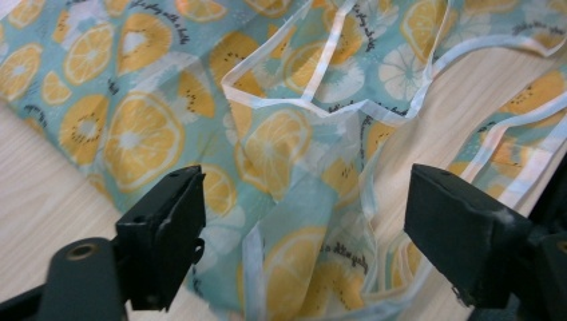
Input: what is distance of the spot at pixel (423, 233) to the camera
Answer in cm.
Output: 8.9
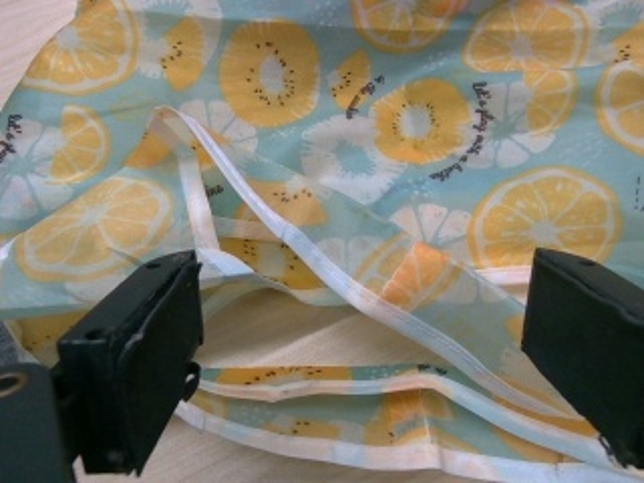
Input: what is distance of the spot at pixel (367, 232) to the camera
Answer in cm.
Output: 16.5
